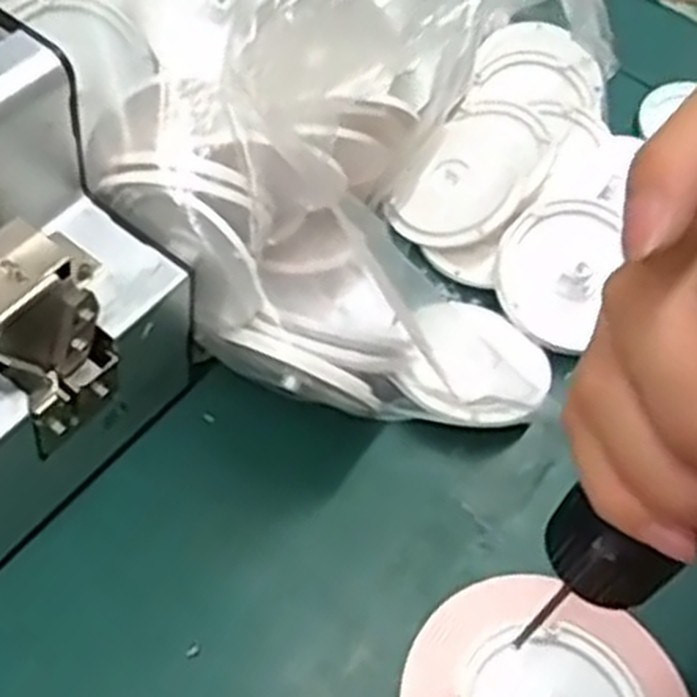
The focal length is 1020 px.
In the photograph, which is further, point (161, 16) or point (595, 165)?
point (595, 165)

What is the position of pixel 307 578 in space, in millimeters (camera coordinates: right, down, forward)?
(-16, 85, 391)

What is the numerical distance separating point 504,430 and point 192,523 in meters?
0.13

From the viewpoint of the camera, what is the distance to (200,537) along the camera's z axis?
0.39m

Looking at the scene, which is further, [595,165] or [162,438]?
[595,165]

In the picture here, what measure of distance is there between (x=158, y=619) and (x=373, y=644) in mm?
79

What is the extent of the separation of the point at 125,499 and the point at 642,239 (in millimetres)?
252

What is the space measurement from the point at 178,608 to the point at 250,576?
0.03m

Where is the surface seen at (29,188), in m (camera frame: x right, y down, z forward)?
(-0.121, -0.061, 0.377)

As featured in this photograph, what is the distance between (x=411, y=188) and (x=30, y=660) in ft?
0.86

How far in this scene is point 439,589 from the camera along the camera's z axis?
39.8cm

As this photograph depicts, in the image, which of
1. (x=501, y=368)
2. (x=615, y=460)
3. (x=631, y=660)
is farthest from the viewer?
(x=501, y=368)

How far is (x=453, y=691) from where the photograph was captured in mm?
369

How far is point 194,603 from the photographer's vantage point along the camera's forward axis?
1.243ft

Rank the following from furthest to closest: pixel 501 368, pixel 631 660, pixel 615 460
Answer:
pixel 501 368
pixel 631 660
pixel 615 460

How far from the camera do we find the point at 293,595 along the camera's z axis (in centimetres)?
38.7

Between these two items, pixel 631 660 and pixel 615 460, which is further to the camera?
pixel 631 660

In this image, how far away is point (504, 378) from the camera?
0.45m

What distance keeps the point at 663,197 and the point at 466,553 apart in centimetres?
23.5

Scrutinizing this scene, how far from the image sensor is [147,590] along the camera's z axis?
37.7cm

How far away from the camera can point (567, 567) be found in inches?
11.63

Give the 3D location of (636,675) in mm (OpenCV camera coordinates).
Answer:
(101, 114, 381)

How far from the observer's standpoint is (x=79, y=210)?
37.2 centimetres
